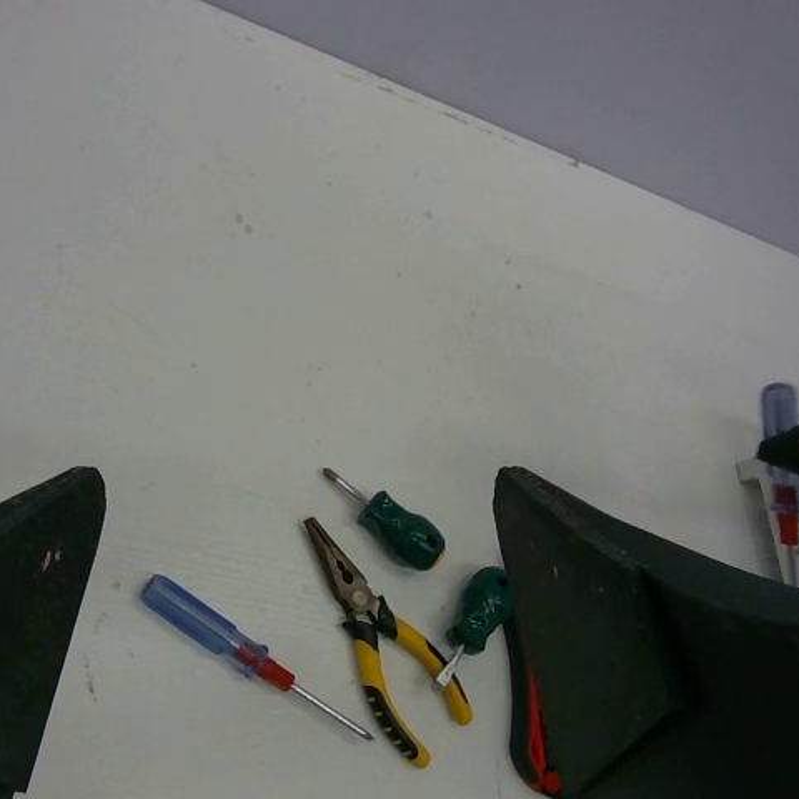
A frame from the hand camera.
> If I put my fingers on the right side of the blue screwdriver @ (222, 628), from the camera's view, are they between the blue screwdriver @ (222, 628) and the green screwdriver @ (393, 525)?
yes
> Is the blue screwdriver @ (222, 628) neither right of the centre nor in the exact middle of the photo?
yes
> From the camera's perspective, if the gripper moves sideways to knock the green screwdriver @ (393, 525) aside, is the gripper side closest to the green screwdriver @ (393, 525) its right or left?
right
